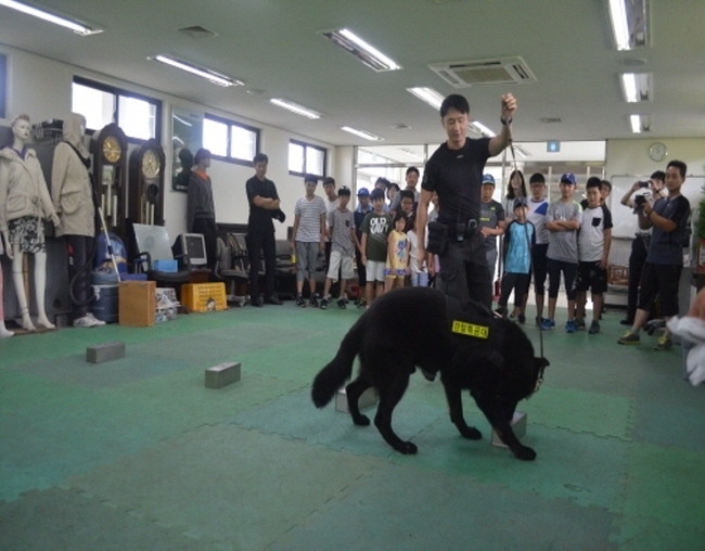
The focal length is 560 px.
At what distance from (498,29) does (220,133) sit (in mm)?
5863

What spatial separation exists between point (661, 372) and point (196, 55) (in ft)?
19.5

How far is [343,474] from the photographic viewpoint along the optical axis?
2.32 meters

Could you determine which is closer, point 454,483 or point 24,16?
point 454,483

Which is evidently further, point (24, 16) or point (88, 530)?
point (24, 16)

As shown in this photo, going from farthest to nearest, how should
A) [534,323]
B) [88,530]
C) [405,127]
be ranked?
1. [405,127]
2. [534,323]
3. [88,530]

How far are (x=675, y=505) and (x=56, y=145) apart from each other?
20.9 ft

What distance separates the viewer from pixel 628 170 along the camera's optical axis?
11250 mm

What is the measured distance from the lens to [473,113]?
367 inches

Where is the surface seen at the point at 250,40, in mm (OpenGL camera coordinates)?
(-1122, 2570, -6160)

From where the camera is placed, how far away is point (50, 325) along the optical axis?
5.75 metres

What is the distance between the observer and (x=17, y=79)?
642cm

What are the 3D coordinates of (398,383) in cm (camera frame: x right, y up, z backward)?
(21, -48, -253)

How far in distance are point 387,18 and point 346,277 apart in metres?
3.53

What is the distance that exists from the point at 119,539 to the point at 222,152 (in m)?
9.02

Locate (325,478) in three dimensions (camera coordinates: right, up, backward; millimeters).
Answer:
(-107, -821, -2271)

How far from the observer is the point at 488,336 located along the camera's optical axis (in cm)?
242

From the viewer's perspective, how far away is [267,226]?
7820 millimetres

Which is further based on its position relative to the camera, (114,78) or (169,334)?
(114,78)

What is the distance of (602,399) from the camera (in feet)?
11.8

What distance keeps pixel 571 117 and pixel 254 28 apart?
600 centimetres

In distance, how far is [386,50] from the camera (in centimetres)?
638

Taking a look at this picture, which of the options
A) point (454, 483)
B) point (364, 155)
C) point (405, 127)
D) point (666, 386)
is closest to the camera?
point (454, 483)
